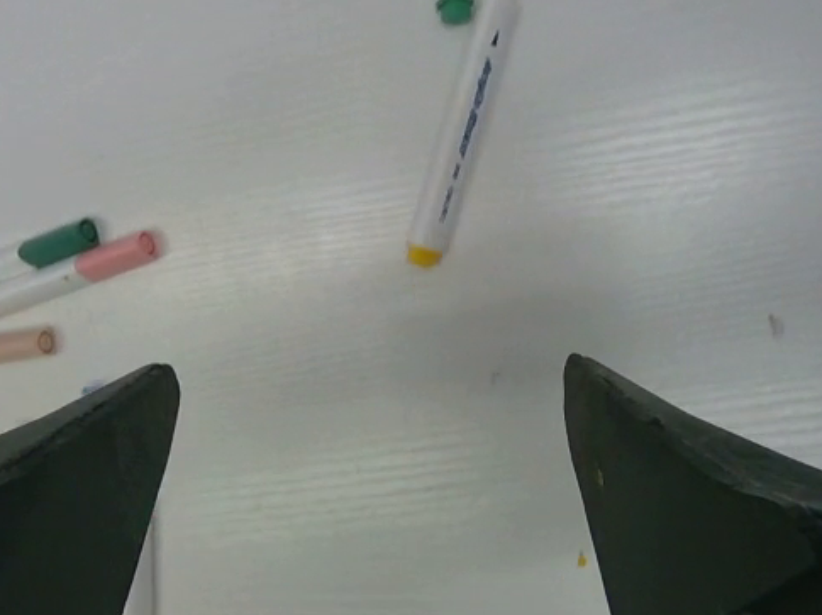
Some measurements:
so is the yellow pen located at (465, 100) left of the tool tip or what
[A] No
[B] Yes
Answer: A
Along the approach axis only, how far from the fingertips to the yellow pen located at (465, 100)?
[A] 11.4 cm
[B] 7.9 cm
Answer: A
